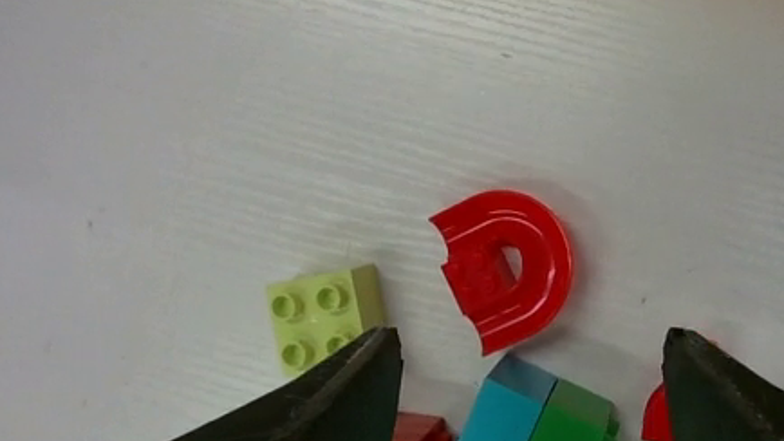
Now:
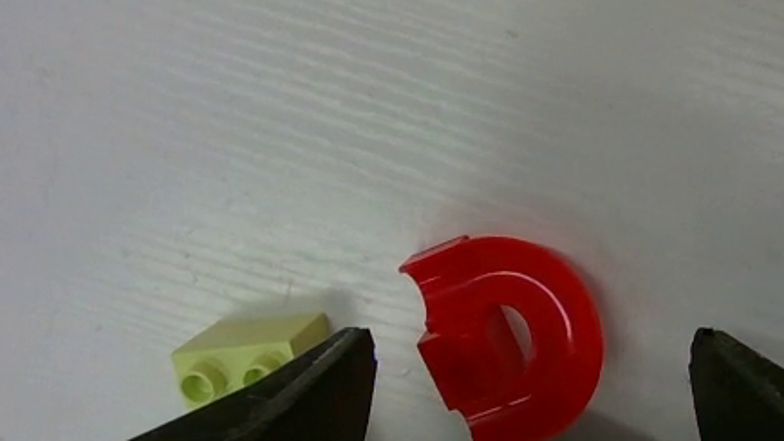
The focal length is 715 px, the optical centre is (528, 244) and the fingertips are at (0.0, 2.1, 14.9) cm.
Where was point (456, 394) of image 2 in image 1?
[468, 306]
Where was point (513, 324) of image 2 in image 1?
[508, 254]
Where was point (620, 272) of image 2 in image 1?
[587, 216]
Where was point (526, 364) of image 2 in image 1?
[518, 283]
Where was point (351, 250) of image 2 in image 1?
[393, 210]
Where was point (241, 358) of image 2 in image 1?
[315, 283]
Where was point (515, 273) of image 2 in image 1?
[512, 218]
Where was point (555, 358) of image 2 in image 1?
[538, 274]
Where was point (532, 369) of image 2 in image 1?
[522, 286]
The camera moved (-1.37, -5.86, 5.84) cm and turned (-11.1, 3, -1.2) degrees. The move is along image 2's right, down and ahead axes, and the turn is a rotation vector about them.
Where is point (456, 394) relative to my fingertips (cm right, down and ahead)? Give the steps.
Match in image 1: (468, 306)
Lens distortion: small
With the camera's turn undone = (468, 306) rotated by (11.1, -3, 1.2) degrees = (430, 165)
Disparity in y = 165 - 394 = -229 px
Pixels from centre = 165 - 244 = -79 px
Depth = (focal length * move down - pixels from centre * move ahead) / disparity = (715 * (-5.86) - (-79) * 5.84) / (-229) = (-4189.9 - (-461.36)) / (-229) = -3728.54 / (-229) = 16.3 cm
Right of the camera = (x - centre x) * depth / focal length = (456 - 528) * 16.3 / 715 = -1.6 cm
Down from the camera = (y - centre y) * depth / focal length = (394 - 244) * 16.3 / 715 = 3.4 cm
Offset = (right, down, depth) - fingertips = (-1.6, 3.4, 16.3) - (0.0, 2.1, 14.9) = (-1.6, 1.3, 1.4) cm
Is that point where the fingertips would close? no
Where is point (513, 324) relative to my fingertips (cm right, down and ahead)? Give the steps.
Match in image 1: (508, 254)
Lens distortion: small
With the camera's turn undone = (508, 254) rotated by (11.1, -3, 1.2) degrees = (471, 113)
Disparity in y = 113 - 324 = -211 px
Pixels from centre = 113 - 244 = -131 px
Depth = (focal length * move down - pixels from centre * move ahead) / disparity = (715 * (-5.86) - (-131) * 5.84) / (-211) = (-4189.9 - (-765.04)) / (-211) = -3424.86 / (-211) = 16.2 cm
Right of the camera = (x - centre x) * depth / focal length = (513 - 528) * 16.2 / 715 = -0.3 cm
Down from the camera = (y - centre y) * depth / focal length = (324 - 244) * 16.2 / 715 = 1.8 cm
Offset = (right, down, depth) - fingertips = (-0.3, 1.8, 16.2) - (0.0, 2.1, 14.9) = (-0.3, -0.3, 1.3) cm
Is that point where the fingertips would close? maybe
